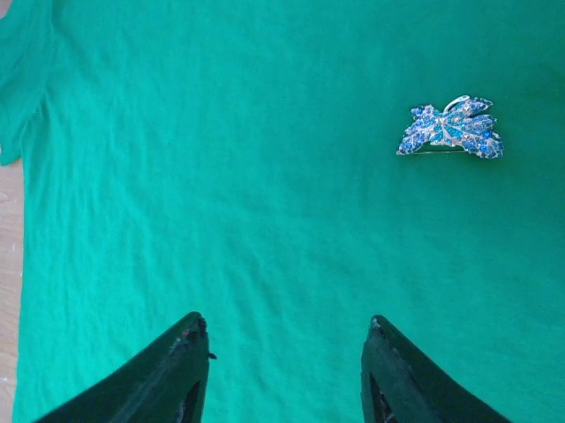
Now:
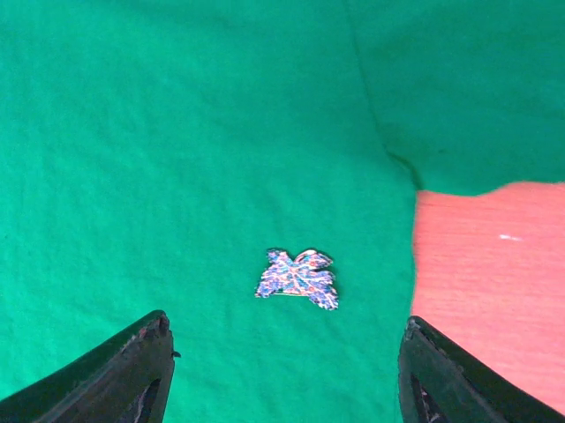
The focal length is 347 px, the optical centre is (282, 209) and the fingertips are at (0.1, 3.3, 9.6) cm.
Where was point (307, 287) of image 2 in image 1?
[460, 135]
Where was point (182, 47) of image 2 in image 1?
out of view
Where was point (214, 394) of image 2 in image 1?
[347, 280]
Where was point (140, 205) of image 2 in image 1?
[279, 90]
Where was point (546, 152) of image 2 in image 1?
out of view
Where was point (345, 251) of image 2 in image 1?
[510, 88]
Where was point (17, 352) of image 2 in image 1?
[169, 246]
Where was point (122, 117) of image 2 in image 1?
[266, 14]
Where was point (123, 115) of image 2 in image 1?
[267, 12]
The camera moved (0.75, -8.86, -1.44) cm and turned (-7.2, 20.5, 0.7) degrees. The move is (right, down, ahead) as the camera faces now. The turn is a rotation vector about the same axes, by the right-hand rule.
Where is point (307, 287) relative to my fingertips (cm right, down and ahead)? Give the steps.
In image 1: (460, 135)
Lens distortion: small
With the camera's turn undone = (460, 135) rotated by (7.2, -20.5, -0.7) degrees = (325, 97)
Disparity in y = 97 − 287 = -190 px
Pixels from centre = 97 − 209 = -112 px
Depth = (focal length × move down − pixels from centre × move ahead) ÷ disparity = (347 × (-8.86) − (-112) × (-1.44)) ÷ (-190) = (-3074.42 − 161.28) ÷ (-190) = -3235.7 ÷ (-190) = 17.0 cm
Right of the camera = (x − centre x) × depth ÷ focal length = (307 − 282) × 17.0 ÷ 347 = 1.2 cm
Down from the camera = (y − centre y) × depth ÷ focal length = (287 − 209) × 17.0 ÷ 347 = 3.8 cm
Offset = (right, down, depth) − fingertips = (1.2, 3.8, 17.0) − (0.1, 3.3, 9.6) = (1.1, 0.5, 7.4) cm
Between the fingers? no
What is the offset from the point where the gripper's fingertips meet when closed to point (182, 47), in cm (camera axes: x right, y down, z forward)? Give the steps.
In image 1: out of view, so can't triangulate
Depth ≈ 17.5 cm
Right of the camera = (x − centre x) × depth ÷ focal length = (182 − 282) × 17.5 ÷ 347 = -5.0 cm
Down from the camera = (y − centre y) × depth ÷ focal length = (47 − 209) × 17.5 ÷ 347 = -8.2 cm
Offset = (right, down, depth) − fingertips = (-5.0, -8.2, 17.5) − (0.1, 3.3, 9.6) = (-5.1, -11.5, 7.9) cm
Between the fingers? no
